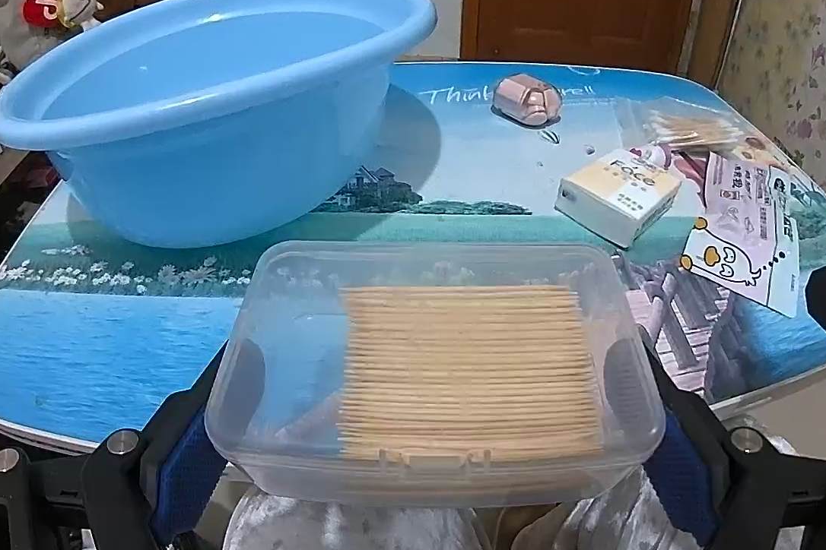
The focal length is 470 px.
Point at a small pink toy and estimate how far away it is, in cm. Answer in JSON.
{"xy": [525, 98], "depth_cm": 29.2}
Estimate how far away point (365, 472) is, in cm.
7.0
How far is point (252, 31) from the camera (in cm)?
29.1
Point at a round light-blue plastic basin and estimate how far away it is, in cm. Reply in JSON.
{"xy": [200, 118], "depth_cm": 12.5}
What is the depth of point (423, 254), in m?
0.106
